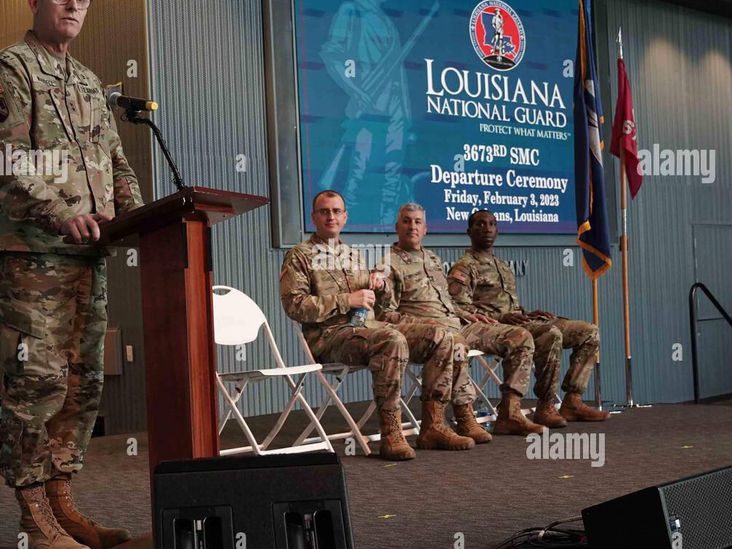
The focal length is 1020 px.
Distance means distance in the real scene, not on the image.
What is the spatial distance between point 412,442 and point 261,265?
227 cm

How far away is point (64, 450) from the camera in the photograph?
9.87 ft

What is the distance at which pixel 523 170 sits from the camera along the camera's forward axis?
9.29m

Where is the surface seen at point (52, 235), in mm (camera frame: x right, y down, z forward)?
(-887, -111, 2869)

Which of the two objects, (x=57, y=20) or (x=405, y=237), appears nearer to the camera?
(x=57, y=20)

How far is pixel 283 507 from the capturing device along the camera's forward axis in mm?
2124

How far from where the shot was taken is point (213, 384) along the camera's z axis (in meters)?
2.68

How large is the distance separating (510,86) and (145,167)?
3831 millimetres

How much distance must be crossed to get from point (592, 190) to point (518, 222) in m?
2.22

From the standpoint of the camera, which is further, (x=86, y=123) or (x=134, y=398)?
(x=134, y=398)

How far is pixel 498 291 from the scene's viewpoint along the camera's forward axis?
20.6 ft

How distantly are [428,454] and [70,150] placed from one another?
9.17 feet

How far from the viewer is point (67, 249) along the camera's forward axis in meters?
2.92

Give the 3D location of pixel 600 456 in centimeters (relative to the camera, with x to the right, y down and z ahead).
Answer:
(113, 88, 492)

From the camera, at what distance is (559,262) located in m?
9.63

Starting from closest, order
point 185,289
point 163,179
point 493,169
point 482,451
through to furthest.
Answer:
point 185,289
point 482,451
point 163,179
point 493,169

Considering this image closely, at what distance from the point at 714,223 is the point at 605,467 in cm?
785

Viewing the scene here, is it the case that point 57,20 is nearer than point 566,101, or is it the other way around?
point 57,20

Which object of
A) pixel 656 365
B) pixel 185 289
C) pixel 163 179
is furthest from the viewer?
pixel 656 365

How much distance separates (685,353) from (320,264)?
23.1 ft

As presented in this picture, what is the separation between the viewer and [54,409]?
2889mm

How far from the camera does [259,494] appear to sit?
83.9 inches

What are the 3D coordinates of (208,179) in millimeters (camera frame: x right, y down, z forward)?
(-1100, -662, 7122)
